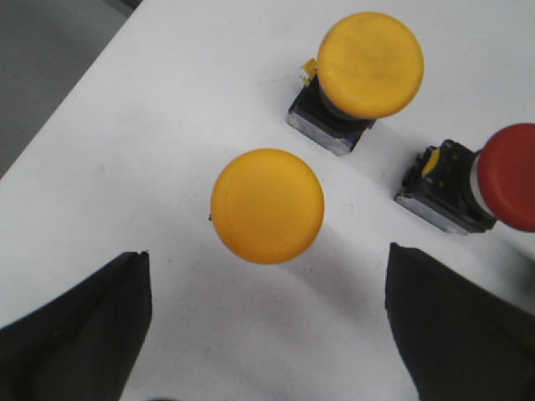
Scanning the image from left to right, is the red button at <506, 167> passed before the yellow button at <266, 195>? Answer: no
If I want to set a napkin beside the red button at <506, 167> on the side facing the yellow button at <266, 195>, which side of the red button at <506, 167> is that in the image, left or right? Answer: left
